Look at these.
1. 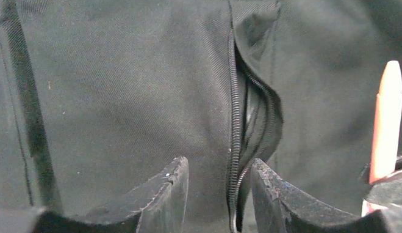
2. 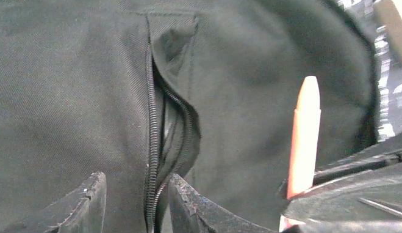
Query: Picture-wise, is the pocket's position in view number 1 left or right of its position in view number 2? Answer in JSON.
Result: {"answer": "right"}
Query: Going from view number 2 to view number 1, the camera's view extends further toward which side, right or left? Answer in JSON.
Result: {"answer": "left"}
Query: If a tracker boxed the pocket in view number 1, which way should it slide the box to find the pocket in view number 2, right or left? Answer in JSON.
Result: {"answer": "left"}
